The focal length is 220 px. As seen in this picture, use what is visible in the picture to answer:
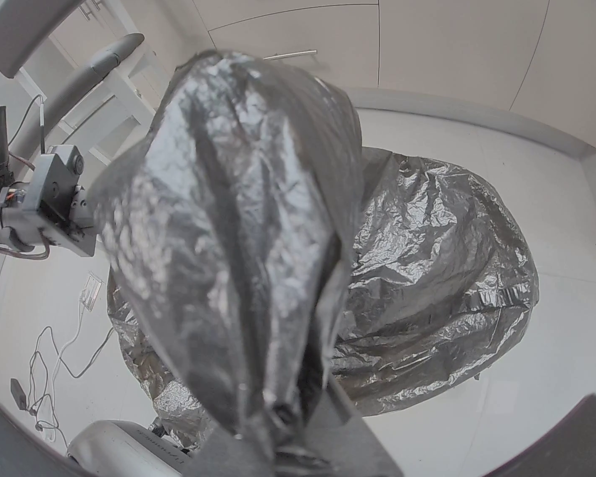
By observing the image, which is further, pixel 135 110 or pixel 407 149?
pixel 407 149

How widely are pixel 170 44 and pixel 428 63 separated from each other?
74.8cm

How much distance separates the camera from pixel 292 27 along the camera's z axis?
393mm

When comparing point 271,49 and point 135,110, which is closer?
point 135,110

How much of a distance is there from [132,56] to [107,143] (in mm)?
953

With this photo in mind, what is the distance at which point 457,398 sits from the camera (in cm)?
30.3

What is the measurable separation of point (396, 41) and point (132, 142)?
121.3 cm

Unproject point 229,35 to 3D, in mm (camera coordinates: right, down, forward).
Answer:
(-182, -552, 434)

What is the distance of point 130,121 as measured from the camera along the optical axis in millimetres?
918

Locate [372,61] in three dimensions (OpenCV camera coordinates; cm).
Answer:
(19.0, -43.5, 43.0)

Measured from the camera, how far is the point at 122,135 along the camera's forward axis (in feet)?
2.923

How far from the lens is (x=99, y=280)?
57.5cm

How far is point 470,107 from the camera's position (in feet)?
1.528

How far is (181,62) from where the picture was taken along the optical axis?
1.750 feet

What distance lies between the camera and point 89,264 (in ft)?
2.012

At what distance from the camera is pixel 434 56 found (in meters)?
0.362

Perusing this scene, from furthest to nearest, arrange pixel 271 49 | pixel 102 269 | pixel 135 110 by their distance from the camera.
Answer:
pixel 102 269 > pixel 271 49 > pixel 135 110

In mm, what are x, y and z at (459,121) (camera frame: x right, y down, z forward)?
(514, -360, 539)

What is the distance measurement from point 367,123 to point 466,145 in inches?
11.84

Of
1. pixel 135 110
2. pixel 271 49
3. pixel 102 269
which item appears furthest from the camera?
pixel 102 269

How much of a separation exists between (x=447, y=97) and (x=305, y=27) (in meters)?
0.408

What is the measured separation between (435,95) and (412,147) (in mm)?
161
